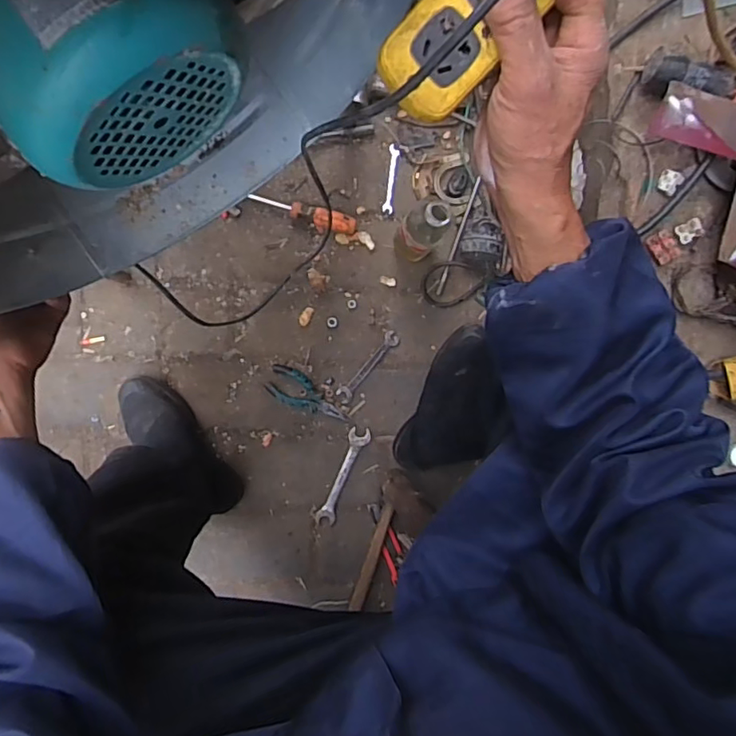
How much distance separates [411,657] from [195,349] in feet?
2.24

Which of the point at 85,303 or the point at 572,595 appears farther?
the point at 85,303

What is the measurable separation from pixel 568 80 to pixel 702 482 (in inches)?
10.30

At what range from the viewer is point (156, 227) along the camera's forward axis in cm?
49.1

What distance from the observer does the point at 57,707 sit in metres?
0.34

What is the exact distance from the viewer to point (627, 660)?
0.27 meters

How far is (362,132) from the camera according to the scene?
92.6 centimetres

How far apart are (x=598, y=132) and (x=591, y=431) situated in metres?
0.65

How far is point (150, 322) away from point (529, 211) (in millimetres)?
727

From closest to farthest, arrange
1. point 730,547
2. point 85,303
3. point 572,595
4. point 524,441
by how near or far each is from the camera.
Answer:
point 730,547
point 572,595
point 524,441
point 85,303

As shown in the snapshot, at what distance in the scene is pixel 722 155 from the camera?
2.425 feet

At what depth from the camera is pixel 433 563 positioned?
1.691ft

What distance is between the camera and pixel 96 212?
473 millimetres

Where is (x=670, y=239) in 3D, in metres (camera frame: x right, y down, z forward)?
(0.439, -0.188, 0.793)

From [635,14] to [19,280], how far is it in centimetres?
89.4

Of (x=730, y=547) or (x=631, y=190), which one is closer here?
(x=730, y=547)

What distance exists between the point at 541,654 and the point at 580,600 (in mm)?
40

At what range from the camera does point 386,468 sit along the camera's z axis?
3.094 ft

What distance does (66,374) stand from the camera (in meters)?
0.91

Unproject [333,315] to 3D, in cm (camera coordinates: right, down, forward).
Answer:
(-5.9, -8.9, 92.8)

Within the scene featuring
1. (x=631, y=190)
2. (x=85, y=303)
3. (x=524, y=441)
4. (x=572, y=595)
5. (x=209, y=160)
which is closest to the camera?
(x=572, y=595)

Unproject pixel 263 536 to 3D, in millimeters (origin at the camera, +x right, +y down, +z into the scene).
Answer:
(-181, 291, 945)

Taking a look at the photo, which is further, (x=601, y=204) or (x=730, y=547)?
(x=601, y=204)
